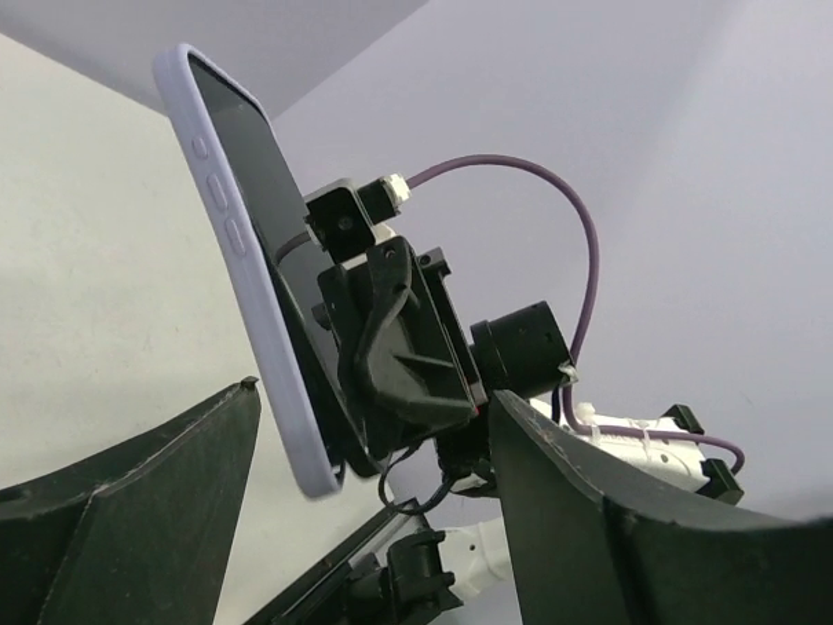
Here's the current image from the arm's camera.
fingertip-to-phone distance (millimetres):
73
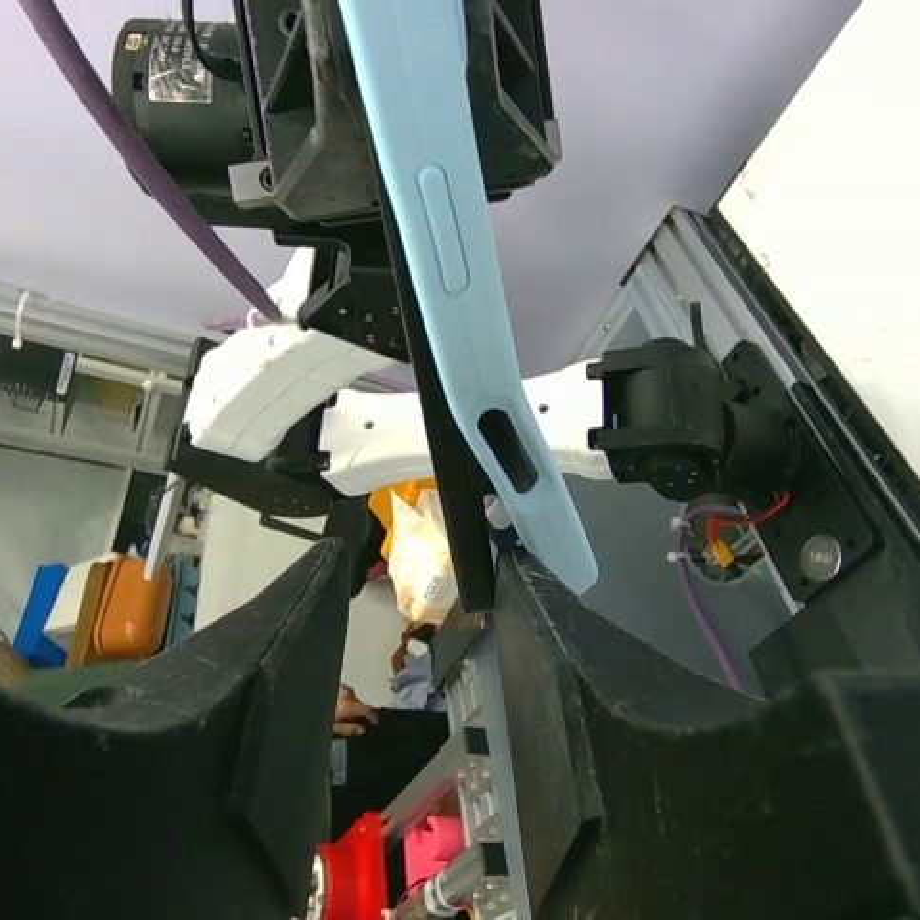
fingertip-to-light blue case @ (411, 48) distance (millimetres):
92
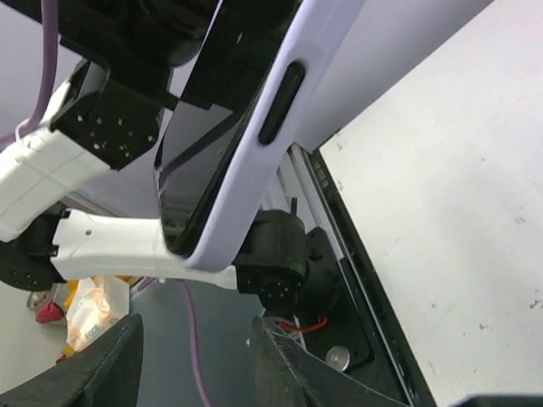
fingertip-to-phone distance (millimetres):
90
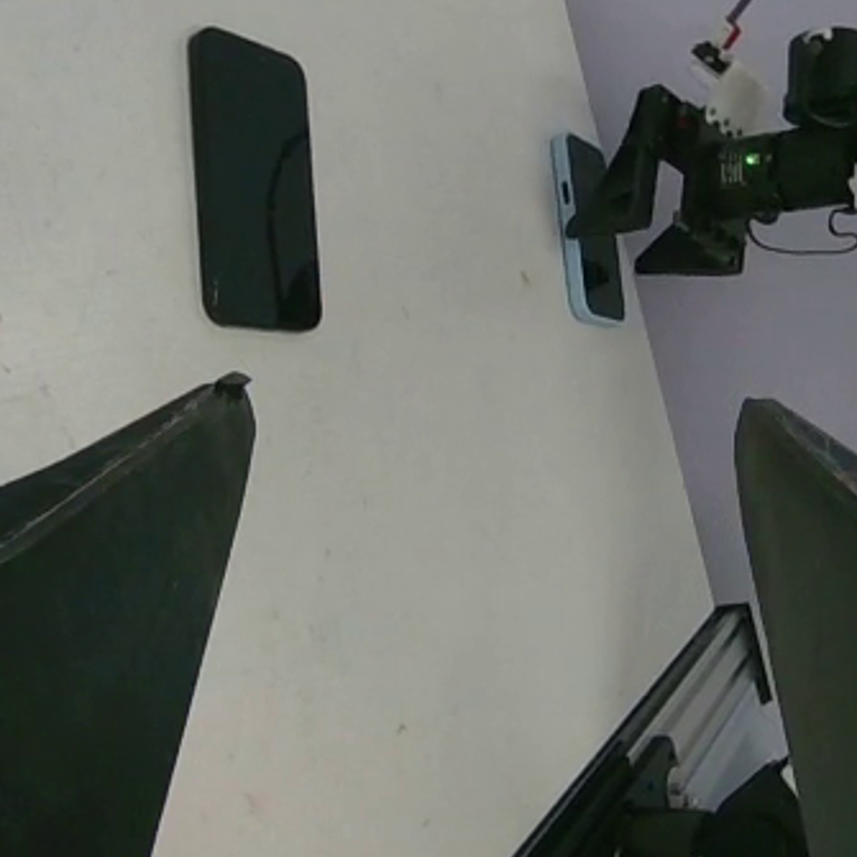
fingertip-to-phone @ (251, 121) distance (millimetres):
383
